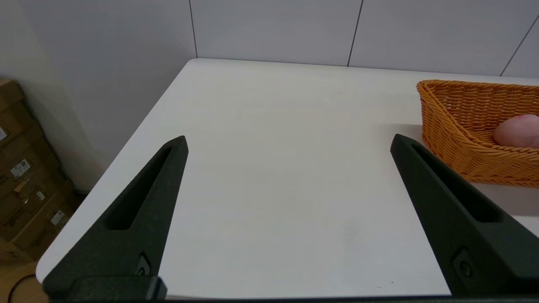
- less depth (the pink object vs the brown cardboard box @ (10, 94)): the pink object
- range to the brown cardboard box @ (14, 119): 873 millimeters
